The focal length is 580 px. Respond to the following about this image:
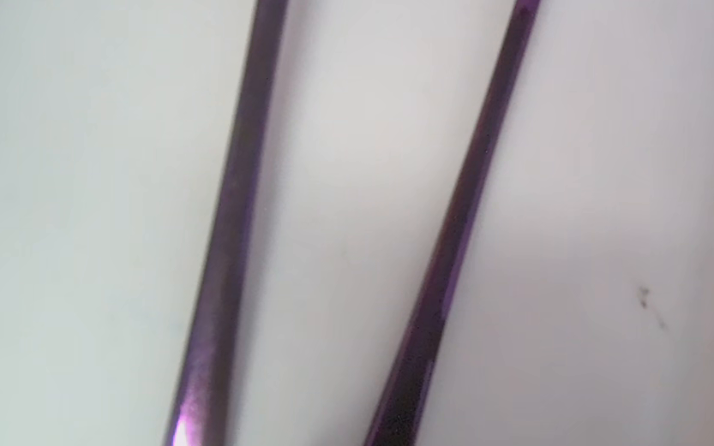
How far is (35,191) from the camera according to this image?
0.366 feet

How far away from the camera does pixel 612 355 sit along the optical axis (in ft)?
0.324

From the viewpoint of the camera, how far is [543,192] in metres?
0.101

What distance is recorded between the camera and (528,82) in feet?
0.331

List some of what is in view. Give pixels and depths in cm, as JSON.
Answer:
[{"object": "purple spoon", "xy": [524, 38], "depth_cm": 10.1}]

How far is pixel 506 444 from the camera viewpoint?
0.102 m

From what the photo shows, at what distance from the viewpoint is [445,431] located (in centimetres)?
10.3

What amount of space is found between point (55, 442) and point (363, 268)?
5.7 cm

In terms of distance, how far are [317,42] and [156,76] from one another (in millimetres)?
28

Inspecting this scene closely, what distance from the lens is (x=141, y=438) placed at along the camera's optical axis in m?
0.110

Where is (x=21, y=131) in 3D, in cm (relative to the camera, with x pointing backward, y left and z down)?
(-11.2, 5.4, -1.5)

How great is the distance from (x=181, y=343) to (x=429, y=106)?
0.058m

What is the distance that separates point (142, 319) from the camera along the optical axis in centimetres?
10.9

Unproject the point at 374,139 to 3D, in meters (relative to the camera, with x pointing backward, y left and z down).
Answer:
(-0.105, -0.004, -0.014)
